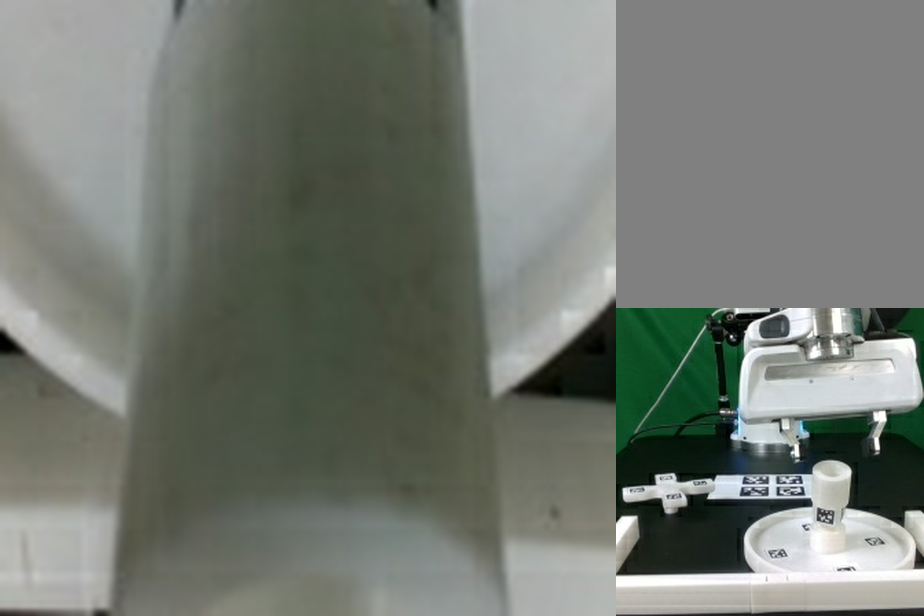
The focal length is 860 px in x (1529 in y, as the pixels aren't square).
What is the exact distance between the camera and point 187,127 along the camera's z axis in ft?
0.31

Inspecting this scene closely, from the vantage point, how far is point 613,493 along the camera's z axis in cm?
22.2

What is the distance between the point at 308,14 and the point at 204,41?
0.01 metres

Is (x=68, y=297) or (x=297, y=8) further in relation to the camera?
(x=68, y=297)

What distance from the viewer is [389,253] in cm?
8.6

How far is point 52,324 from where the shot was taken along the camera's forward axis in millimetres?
194

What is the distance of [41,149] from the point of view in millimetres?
191

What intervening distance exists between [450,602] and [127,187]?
0.427 ft

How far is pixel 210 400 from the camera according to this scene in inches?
3.18

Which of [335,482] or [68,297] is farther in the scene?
[68,297]

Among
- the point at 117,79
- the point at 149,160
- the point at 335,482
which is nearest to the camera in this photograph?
the point at 335,482

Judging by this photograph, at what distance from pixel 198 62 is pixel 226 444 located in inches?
1.16

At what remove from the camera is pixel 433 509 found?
78mm

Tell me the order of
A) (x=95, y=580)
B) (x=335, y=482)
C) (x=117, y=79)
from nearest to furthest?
1. (x=335, y=482)
2. (x=117, y=79)
3. (x=95, y=580)

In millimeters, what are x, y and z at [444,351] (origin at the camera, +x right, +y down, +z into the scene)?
(14, 2, 85)

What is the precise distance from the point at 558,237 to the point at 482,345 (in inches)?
4.79

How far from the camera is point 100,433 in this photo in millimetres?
212

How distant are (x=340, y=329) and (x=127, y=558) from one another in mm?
24

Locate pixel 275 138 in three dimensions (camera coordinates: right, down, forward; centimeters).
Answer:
(-0.3, -1.0, 8.8)

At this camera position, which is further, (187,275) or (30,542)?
(30,542)

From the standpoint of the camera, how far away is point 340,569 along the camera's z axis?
0.08 m

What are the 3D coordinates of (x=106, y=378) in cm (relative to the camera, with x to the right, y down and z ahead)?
(-4.7, 0.9, 20.0)

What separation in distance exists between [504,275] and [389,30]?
0.12m
